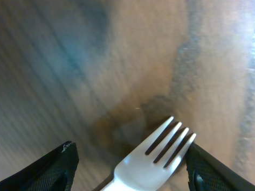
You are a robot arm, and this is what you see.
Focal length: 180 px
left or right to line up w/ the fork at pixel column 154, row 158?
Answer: Right, I think.
